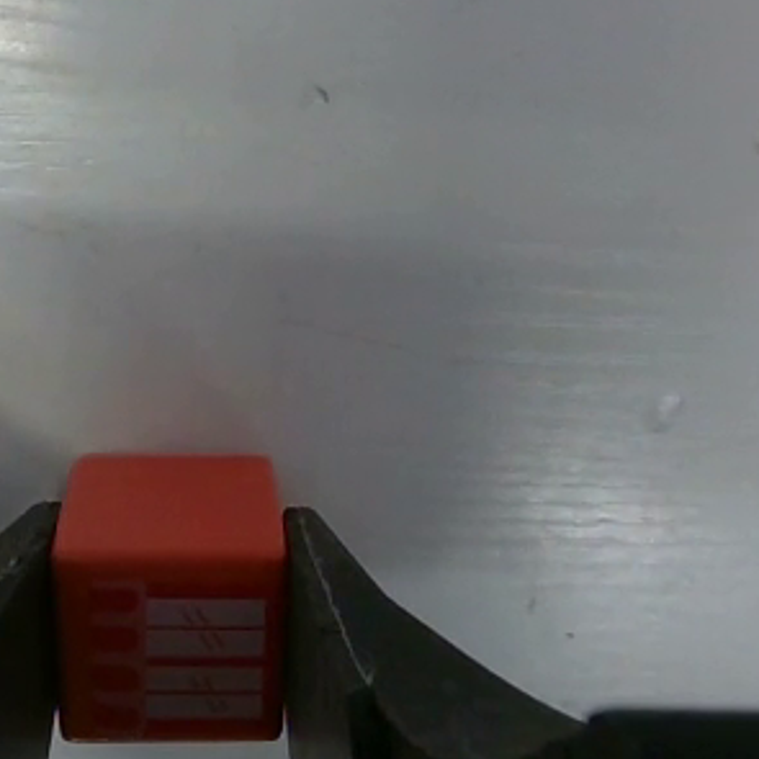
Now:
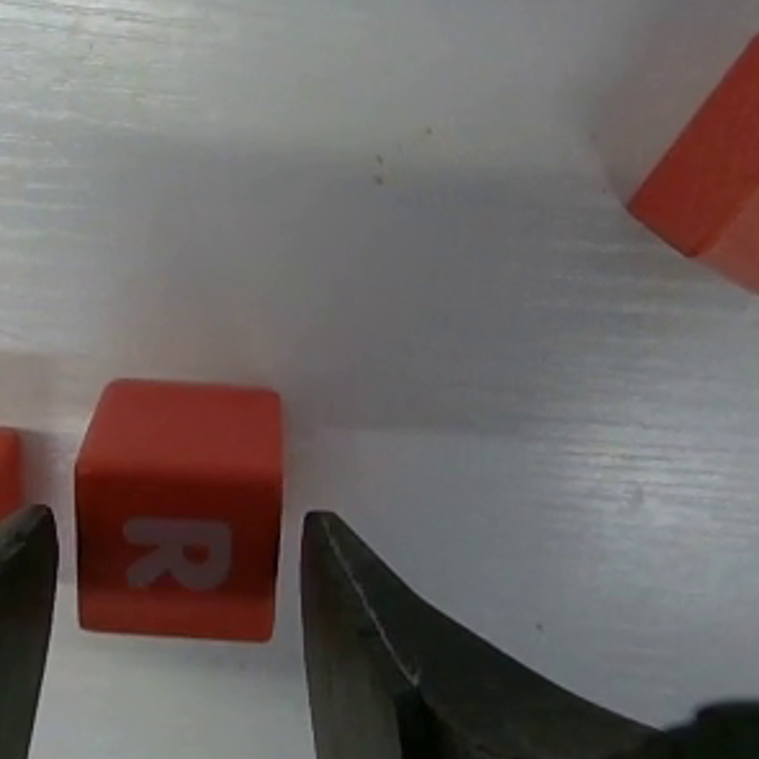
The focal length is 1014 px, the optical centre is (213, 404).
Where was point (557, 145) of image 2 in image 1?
out of view
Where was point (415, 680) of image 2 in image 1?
on the gripper
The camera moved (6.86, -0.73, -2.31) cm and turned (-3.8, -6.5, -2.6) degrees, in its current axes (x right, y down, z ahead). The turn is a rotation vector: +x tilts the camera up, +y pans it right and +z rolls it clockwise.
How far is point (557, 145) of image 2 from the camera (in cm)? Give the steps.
Match in image 1: out of view, so can't triangulate
Depth by eye ~ 14.8 cm
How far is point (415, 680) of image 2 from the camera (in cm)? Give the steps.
Match in image 1: it moves with the camera, so can't triangulate
Depth by eye ~ 8.3 cm
